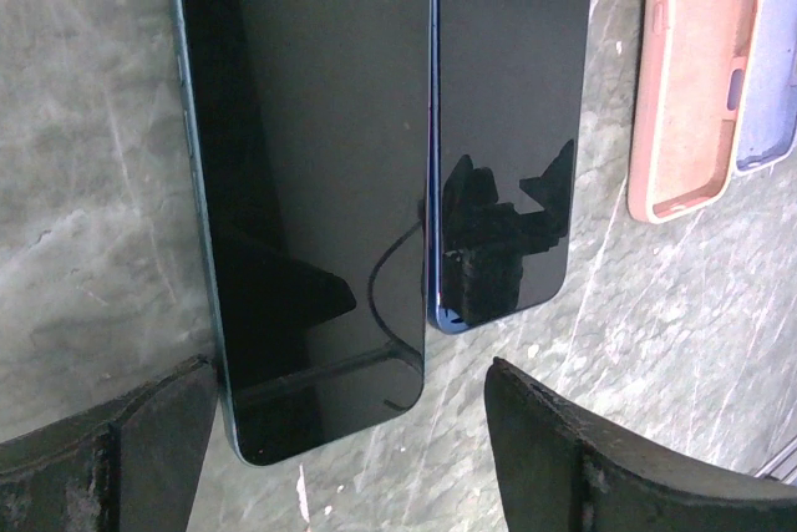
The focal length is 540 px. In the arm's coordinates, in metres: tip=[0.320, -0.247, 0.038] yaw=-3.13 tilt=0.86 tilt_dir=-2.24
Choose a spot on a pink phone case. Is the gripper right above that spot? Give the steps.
Pink phone case: pixel (696, 30)
Where the gripper would land: (314, 346)
Offset right in the picture ~ 0.199 m
Offset up in the picture ~ 0.116 m
Picture right, in the arm's axes = (cos(yaw), sin(yaw)) = (cos(-3.13), sin(-3.13)) = (-1.000, -0.012)
Picture up, in the arm's axes = (-sin(yaw), cos(yaw)) = (0.012, -1.000)
Move = offset right * picture right + offset up * picture up = 0.199 * (-1.000, -0.012) + 0.116 * (0.012, -1.000) = (-0.198, -0.118) m
Goal = tip + move = (0.320, -0.247) + (-0.198, -0.118) = (0.122, -0.365) m
Length of the move = sqrt((-0.198)**2 + (-0.118)**2) = 0.230 m
Lined up (within 0.02 m)? 0.230 >= 0.02, so no
